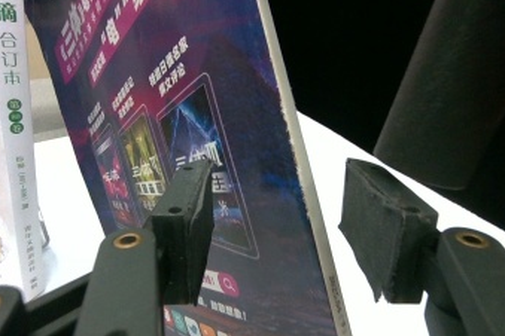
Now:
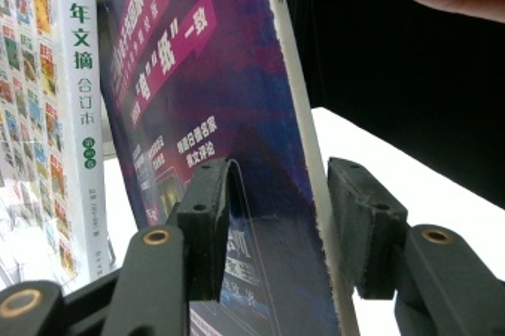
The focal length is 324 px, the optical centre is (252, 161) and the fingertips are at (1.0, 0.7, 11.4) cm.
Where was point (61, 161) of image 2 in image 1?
out of view
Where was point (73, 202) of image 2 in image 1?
out of view
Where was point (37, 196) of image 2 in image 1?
out of view
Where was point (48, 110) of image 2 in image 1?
out of view
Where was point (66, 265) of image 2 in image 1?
out of view
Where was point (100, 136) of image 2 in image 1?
[27, 97]
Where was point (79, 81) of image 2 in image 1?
[1, 34]
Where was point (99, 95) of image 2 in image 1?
[25, 53]
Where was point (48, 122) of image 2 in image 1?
out of view
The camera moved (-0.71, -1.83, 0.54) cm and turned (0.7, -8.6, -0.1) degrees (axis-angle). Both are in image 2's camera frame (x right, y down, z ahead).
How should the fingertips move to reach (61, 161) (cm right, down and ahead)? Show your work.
In image 1: out of view, so can't triangulate
Depth by eye ≈ 20.9 cm
Right of the camera = (x − centre x) × depth ÷ focal length = (61 − 252) × 20.9 ÷ 324 = -12.3 cm
Down from the camera = (y − centre y) × depth ÷ focal length = (161 − 161) × 20.9 ÷ 324 = 0.0 cm
From the fingertips = (right, down, depth) − fingertips = (-12.3, 0.0, 20.9) − (1.0, 0.7, 11.4) = (-13.3, -0.7, 9.5) cm
Would the fingertips close on that exact spot? no
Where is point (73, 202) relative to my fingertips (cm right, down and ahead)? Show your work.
In image 1: out of view, so can't triangulate
Depth by eye ≈ 21.2 cm
Right of the camera = (x − centre x) × depth ÷ focal length = (73 − 252) × 21.2 ÷ 324 = -11.7 cm
Down from the camera = (y − centre y) × depth ÷ focal length = (202 − 161) × 21.2 ÷ 324 = 2.7 cm
From the fingertips = (right, down, depth) − fingertips = (-11.7, 2.7, 21.2) − (1.0, 0.7, 11.4) = (-12.7, 2.0, 9.8) cm
Would the fingertips close on that exact spot? no
